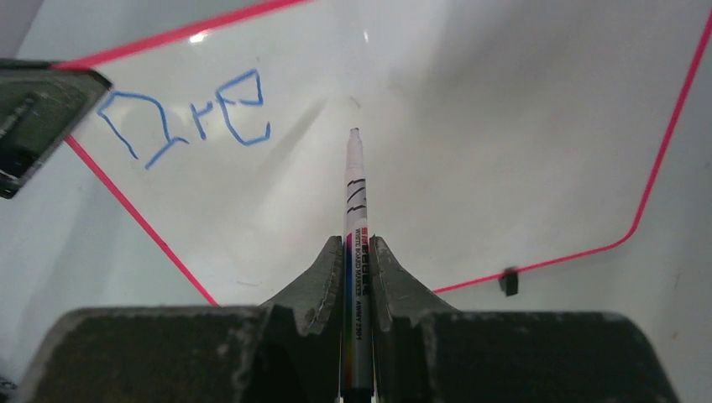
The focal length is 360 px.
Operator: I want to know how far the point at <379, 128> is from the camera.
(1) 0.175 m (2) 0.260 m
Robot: (2)
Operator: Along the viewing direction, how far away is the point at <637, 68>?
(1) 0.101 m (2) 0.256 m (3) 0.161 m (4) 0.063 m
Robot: (2)
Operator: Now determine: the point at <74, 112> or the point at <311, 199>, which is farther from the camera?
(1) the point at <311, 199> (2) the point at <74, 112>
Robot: (1)
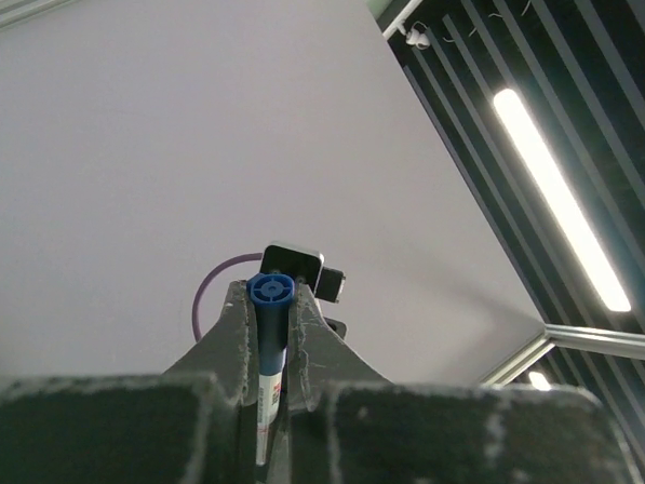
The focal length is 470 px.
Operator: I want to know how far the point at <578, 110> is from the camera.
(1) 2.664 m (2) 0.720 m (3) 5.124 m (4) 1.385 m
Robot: (1)
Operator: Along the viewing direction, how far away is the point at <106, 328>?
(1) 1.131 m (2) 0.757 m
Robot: (2)
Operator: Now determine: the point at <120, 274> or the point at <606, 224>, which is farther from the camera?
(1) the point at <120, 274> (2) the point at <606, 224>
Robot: (2)
